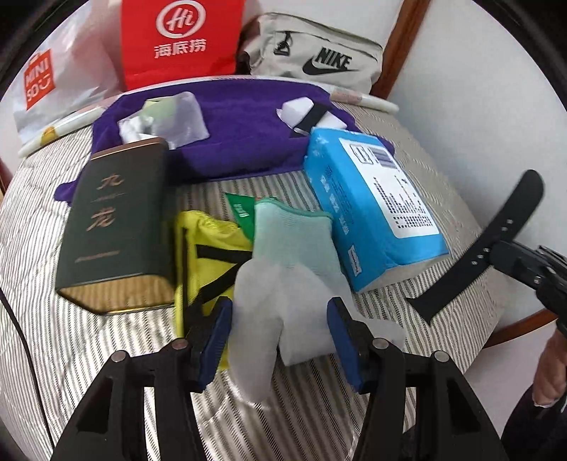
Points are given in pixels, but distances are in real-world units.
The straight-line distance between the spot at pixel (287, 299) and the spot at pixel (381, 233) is 7.8 centimetres.
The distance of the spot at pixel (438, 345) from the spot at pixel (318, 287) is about 16.9 centimetres.
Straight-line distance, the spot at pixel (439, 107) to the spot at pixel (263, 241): 66.3 centimetres.
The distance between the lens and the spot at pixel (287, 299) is 12.7 centimetres.
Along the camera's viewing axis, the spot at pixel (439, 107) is 40.0 centimetres out.
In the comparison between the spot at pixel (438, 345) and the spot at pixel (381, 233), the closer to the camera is the spot at pixel (381, 233).
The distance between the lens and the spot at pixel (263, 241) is 15.2 centimetres.
